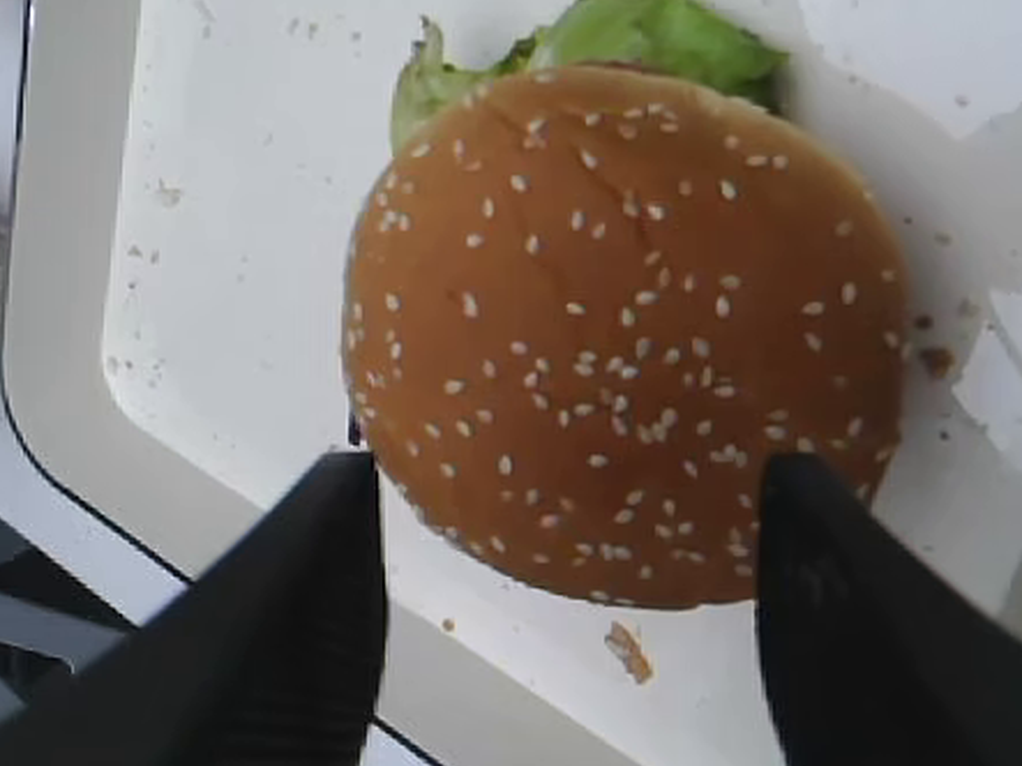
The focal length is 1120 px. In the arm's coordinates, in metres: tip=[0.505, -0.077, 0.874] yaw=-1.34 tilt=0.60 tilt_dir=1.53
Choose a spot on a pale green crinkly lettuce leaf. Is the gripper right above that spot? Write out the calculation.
Pale green crinkly lettuce leaf: at (614, 26)
Going straight down, the gripper lands at: (750, 410)
Error right in the image: about -0.043 m
Error up in the image: about 0.050 m
Image right, in the arm's axes = (cos(yaw), sin(yaw)) = (cos(-1.34), sin(-1.34)) = (0.229, -0.973)
Image up, in the arm's axes = (-sin(yaw), cos(yaw)) = (0.973, 0.229)
Move = error right * image right + error up * image up = -0.043 * (0.229, -0.973) + 0.050 * (0.973, 0.229) = (0.039, 0.053) m
Target = tip + move = (0.505, -0.077) + (0.039, 0.053) = (0.544, -0.024) m
Length of the move = sqrt(0.039^2 + 0.053^2) = 0.066 m
Lined up (within 0.02 m)? 0.066 >= 0.02, so no
